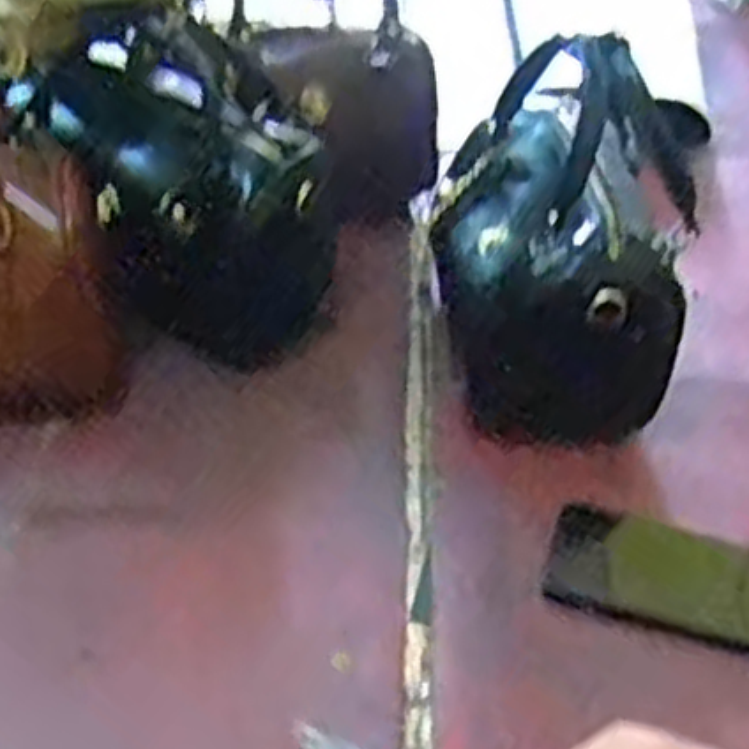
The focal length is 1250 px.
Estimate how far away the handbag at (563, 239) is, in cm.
81.1
